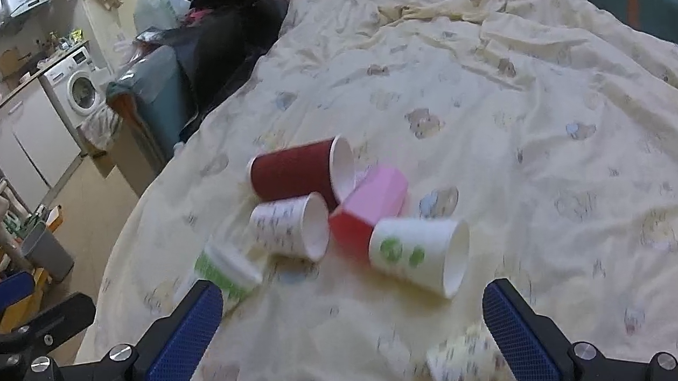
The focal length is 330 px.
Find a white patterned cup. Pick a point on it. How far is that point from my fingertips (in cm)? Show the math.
Where the fingertips would meet: at (355, 281), depth ≈ 12.9 cm
White patterned cup: at (289, 225), depth ≈ 32.9 cm
Forward = object depth - fingertip depth = 32.9 - 12.9 = 20.0 cm
Right of the fingertips ≈ -6.4 cm
Down from the fingertips ≈ -0.1 cm
Straight-line distance = √(forward² + right² + down²) = √(20.0² + (-6.4)² + (-0.1)²) = 21.0 cm
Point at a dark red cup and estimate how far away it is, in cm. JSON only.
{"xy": [301, 168], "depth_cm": 38.4}
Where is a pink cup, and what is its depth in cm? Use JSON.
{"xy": [368, 203], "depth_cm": 34.1}
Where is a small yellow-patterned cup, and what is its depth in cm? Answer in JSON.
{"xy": [467, 365], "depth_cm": 20.3}
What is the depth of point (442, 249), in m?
0.266
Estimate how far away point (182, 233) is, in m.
0.387
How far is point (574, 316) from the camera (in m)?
0.243
